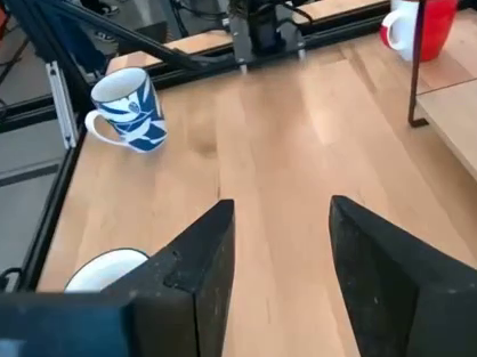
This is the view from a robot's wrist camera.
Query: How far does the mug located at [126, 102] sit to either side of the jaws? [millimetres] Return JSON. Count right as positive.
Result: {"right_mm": -170}
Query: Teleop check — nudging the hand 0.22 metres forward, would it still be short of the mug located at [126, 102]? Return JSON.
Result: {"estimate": true}
